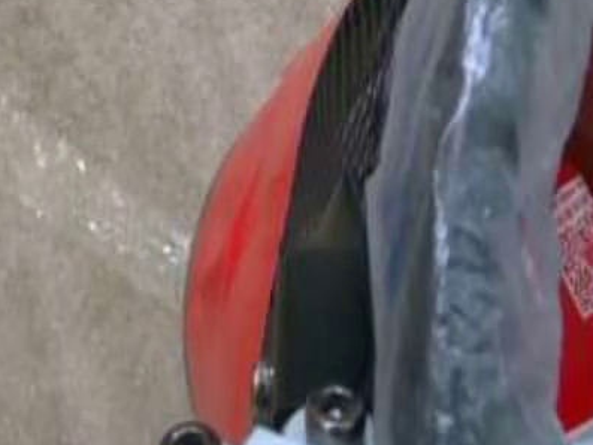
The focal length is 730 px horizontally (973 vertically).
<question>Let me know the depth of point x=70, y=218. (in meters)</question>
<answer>It's 0.44 m away.</answer>
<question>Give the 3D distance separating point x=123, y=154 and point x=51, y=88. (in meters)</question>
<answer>0.05 m or so.</answer>
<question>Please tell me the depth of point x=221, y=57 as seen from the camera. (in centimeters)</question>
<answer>Roughly 51 cm.</answer>
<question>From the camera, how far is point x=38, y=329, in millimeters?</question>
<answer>I'd say 417 mm.</answer>
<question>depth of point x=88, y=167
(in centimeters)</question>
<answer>46 cm.</answer>
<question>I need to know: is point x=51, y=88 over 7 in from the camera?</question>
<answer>yes</answer>
